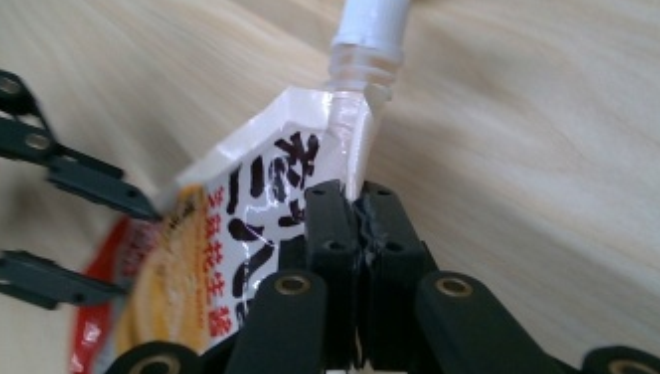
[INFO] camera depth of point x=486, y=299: 68 mm
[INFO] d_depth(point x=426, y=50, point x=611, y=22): 25 mm
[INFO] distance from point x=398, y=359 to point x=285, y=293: 26 mm
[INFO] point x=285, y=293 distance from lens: 69 mm
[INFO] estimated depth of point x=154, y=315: 121 mm
